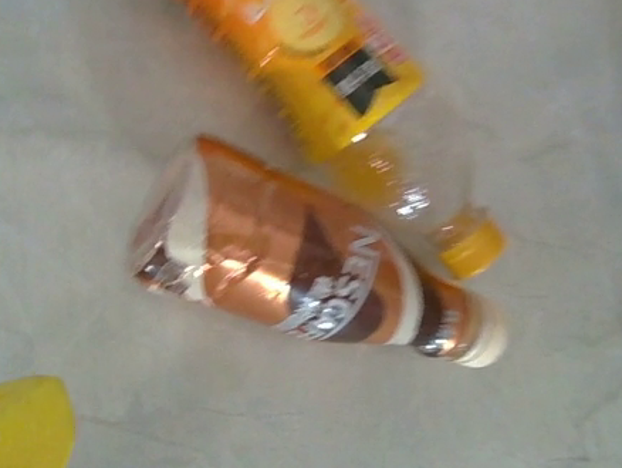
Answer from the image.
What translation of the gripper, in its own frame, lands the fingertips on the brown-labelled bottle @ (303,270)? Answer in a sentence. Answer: Move the gripper 15 mm left, 35 mm down and 92 mm forward.
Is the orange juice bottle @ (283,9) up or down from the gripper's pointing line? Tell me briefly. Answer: It's up.
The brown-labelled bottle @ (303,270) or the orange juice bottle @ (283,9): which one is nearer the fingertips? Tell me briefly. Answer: the brown-labelled bottle
